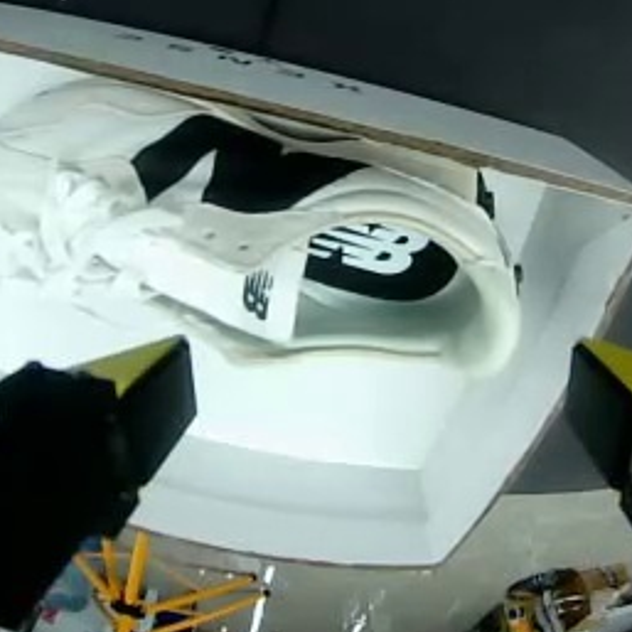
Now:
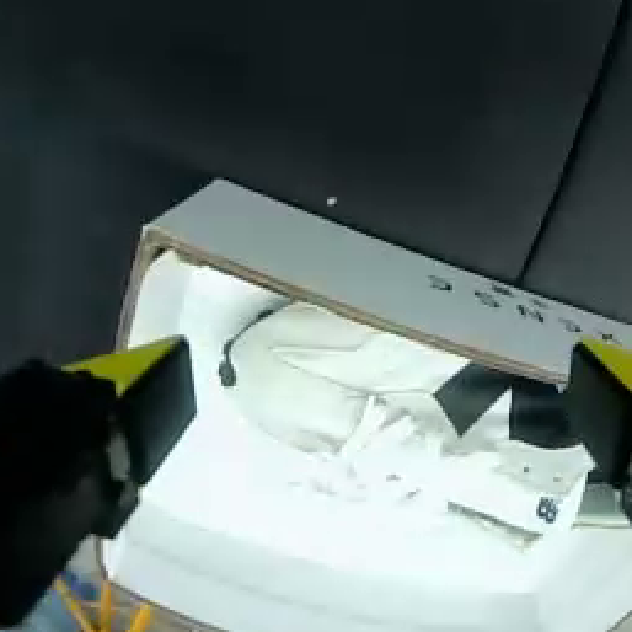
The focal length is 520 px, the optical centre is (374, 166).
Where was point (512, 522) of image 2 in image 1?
[223, 316]
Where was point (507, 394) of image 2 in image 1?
[217, 156]
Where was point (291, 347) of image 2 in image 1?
[14, 131]
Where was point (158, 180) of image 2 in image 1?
out of view
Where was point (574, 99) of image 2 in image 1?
out of view
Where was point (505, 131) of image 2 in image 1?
out of view
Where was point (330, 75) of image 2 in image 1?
out of view
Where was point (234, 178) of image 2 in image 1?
out of view
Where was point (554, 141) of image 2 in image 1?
out of view
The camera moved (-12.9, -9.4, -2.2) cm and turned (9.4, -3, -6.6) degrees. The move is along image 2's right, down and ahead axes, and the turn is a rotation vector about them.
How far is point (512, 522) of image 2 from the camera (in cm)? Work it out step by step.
In image 1: (223, 316)
Lens distortion: too large to triangulate
Depth ≈ 20.9 cm
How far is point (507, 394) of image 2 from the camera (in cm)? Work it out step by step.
In image 1: (217, 156)
Lens distortion: too large to triangulate
Depth ≈ 24.6 cm
